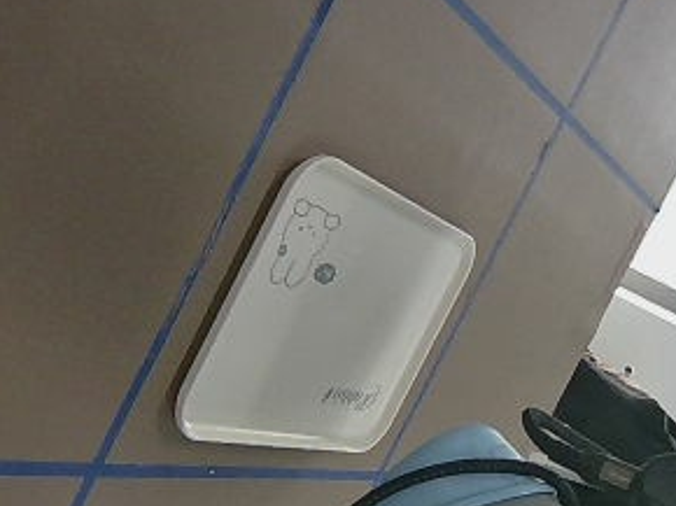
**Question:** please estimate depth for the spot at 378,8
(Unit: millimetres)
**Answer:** 746 millimetres

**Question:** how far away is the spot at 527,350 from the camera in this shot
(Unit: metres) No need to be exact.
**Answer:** 1.22 metres

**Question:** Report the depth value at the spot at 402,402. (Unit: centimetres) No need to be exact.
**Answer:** 103 centimetres

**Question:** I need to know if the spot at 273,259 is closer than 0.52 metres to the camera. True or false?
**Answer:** false

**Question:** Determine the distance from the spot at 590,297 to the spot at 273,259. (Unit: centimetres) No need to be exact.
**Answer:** 65 centimetres

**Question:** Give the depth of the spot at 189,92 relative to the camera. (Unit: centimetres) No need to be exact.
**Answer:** 65 centimetres

